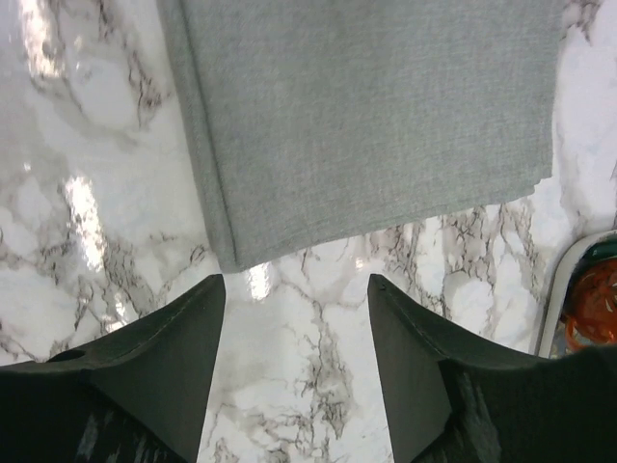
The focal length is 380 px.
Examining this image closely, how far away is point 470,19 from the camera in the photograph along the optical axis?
0.782 ft

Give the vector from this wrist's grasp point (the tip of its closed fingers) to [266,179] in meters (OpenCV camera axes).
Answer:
(-0.021, -0.052, 0.079)

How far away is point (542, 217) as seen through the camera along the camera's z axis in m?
0.313

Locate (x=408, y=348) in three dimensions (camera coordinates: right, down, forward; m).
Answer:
(0.022, 0.027, 0.087)

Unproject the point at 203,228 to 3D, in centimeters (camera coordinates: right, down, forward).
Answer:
(-6.4, -0.3, 22.5)

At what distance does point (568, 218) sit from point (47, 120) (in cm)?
38.1

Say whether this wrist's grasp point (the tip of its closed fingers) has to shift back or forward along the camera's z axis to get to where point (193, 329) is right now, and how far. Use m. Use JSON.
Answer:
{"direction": "back", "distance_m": 0.042}

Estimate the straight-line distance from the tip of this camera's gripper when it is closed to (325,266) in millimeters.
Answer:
112

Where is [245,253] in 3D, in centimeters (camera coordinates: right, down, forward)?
(-4.1, 1.2, 23.8)

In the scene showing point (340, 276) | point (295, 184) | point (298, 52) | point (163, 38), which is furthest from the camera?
point (340, 276)

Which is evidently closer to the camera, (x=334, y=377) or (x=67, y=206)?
(x=67, y=206)

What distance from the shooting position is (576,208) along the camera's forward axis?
32.3 cm

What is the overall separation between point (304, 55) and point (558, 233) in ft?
0.875

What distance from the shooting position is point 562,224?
32.3 centimetres

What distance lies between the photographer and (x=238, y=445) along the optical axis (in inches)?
11.18

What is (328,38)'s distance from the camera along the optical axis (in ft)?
0.699

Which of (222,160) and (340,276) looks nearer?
(222,160)

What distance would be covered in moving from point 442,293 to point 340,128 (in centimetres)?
15.8

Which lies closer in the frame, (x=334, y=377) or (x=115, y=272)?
(x=115, y=272)

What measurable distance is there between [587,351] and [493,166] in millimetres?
274

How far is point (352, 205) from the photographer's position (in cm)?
25.2

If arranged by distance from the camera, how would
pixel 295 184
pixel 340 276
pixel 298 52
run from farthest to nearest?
pixel 340 276 > pixel 295 184 > pixel 298 52

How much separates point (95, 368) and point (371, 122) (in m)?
0.212

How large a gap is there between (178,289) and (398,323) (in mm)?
171

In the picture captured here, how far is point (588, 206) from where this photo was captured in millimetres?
328

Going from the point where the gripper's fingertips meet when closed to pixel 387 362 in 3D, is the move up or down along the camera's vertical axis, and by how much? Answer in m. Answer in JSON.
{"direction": "down", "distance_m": 0.019}

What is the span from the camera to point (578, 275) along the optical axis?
332mm
